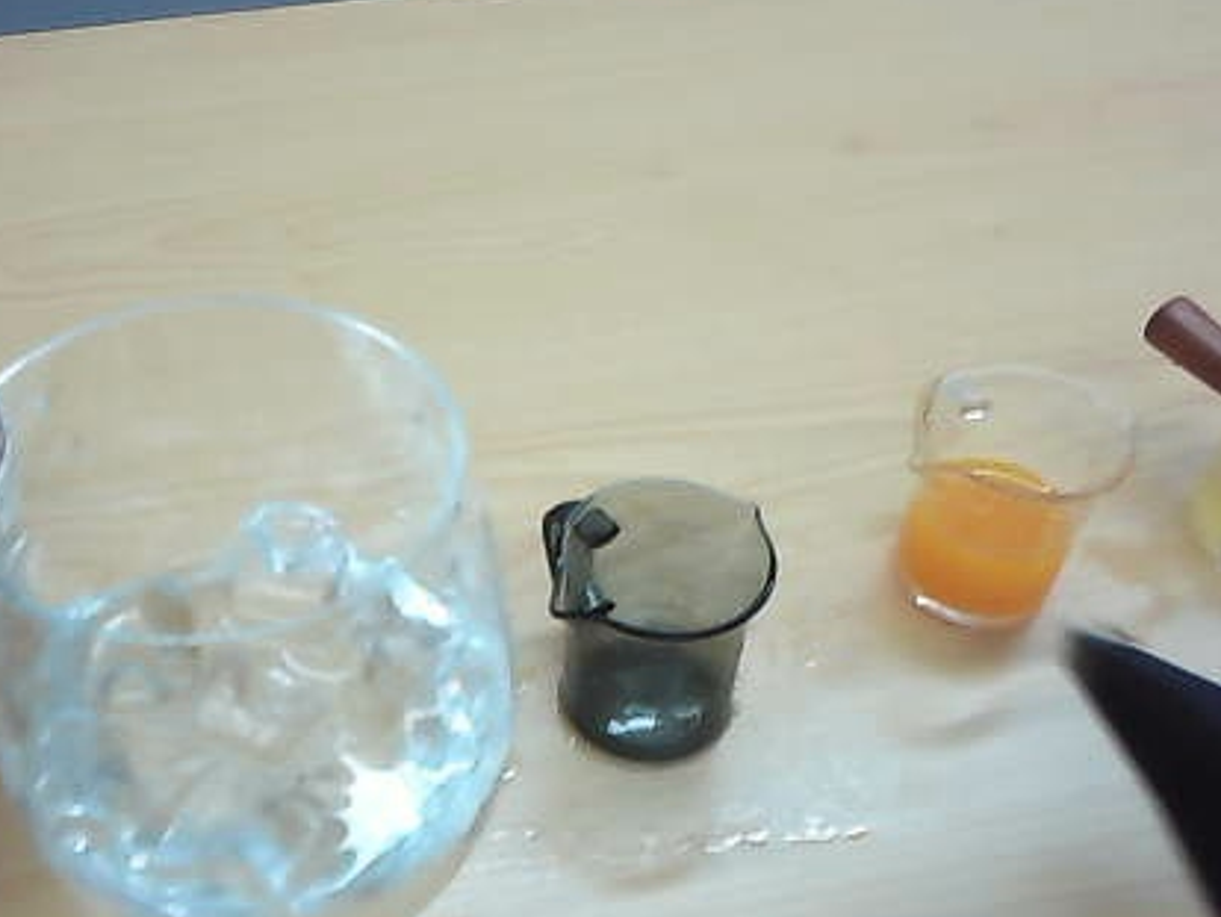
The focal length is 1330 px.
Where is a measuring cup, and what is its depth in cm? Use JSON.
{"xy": [662, 567], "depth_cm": 35.8}
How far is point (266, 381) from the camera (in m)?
0.194
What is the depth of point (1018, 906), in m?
0.355
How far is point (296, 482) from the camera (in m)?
0.204
